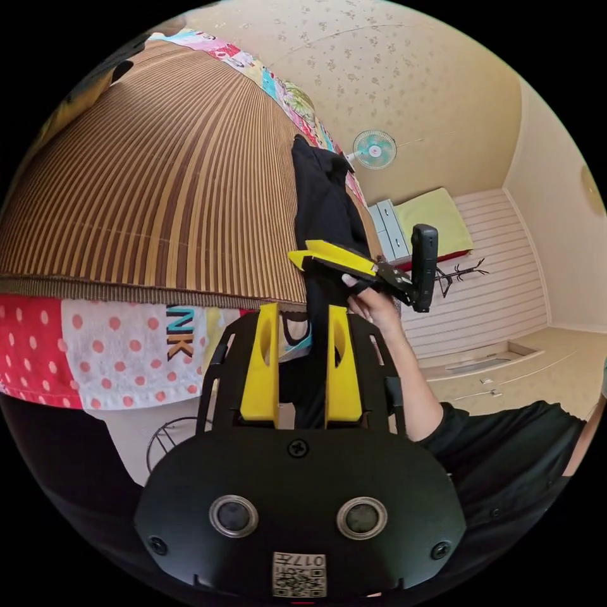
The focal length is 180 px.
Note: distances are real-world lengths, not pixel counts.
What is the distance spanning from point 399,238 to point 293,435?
8.582 ft

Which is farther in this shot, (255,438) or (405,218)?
(405,218)

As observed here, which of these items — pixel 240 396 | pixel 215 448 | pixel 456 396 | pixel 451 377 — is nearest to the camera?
pixel 215 448

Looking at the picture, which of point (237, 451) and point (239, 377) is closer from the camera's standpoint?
point (237, 451)

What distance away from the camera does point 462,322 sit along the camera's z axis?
212.9cm

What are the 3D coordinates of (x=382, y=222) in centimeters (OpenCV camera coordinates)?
(106.2, -121.8, 219.7)

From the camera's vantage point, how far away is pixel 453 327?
7.291 feet

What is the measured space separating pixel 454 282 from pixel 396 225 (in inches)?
49.47

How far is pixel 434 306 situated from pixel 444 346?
2.212 ft

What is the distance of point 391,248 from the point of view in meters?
2.170

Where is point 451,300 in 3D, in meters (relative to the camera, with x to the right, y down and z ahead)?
(2.227, -0.138, 2.201)

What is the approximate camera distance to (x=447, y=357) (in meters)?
2.298

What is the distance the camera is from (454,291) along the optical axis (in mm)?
2159

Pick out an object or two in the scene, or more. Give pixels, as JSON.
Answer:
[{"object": "black pants", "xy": [325, 209]}, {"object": "colourful patterned sheet", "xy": [120, 355]}]

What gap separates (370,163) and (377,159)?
75 millimetres

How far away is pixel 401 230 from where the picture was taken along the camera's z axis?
6.870 feet

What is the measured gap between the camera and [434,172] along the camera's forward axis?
1.544m

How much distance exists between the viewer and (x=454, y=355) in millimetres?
2224
